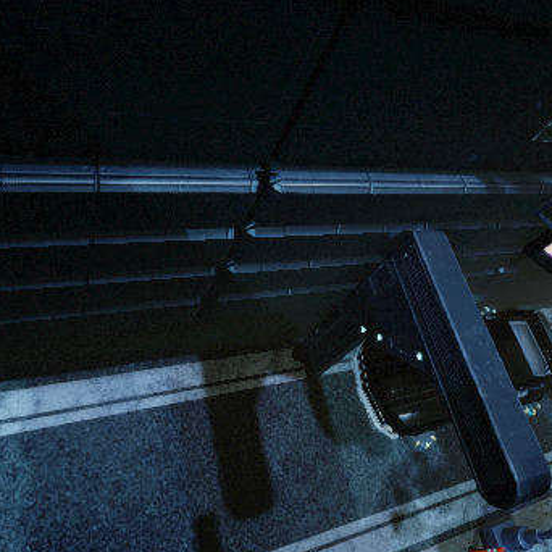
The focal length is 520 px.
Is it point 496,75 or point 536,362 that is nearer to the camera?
point 496,75

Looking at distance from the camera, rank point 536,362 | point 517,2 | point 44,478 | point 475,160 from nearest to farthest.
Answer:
point 517,2 < point 475,160 < point 44,478 < point 536,362

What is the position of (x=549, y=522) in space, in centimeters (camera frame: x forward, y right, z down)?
(1144, 608, 540)

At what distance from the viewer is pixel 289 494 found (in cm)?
999

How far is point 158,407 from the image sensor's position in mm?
9948

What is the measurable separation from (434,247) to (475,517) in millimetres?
6906

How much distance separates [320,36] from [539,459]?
17.8ft

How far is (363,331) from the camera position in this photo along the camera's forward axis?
29.3 ft

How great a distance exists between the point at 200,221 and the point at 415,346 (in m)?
3.89

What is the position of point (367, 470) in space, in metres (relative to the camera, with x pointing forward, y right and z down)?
(10.67, 1.88, 3.88)

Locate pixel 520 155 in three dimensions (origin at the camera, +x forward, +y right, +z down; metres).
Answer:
(6.46, 3.24, -1.60)

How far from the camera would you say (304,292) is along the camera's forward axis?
8450 millimetres

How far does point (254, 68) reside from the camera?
13.6 ft

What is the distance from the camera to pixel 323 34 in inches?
156

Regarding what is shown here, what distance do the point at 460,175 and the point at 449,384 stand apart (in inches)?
110

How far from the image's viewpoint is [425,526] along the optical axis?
10.5 metres

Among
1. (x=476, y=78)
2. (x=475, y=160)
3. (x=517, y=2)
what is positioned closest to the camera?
(x=517, y=2)

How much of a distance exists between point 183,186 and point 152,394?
592cm

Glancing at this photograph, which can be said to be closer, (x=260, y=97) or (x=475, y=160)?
(x=260, y=97)

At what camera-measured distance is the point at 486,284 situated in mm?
10697

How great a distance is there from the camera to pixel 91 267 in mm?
6042

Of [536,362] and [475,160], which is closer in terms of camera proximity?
[475,160]

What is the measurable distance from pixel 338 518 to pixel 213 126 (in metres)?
8.18
